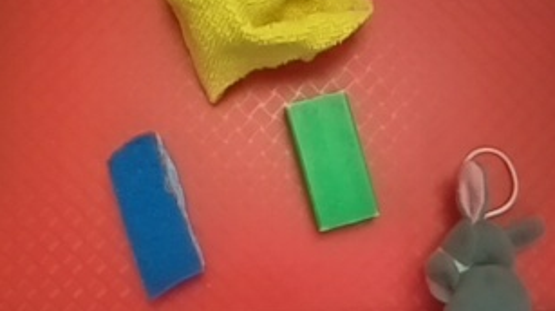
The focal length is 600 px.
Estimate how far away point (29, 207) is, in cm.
28.9
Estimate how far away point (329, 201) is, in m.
0.28
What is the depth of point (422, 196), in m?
0.29
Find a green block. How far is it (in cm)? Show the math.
Location: (324, 131)
Opposite edges: (315, 99), (349, 222)
Span in the image = √((349 - 315)² + (222 - 99)²) = 128 px
Physical span ≈ 6.0 cm
Depth = focal length × physical span / span in the image = 600 × 6.0 / 128 = 28.1 cm
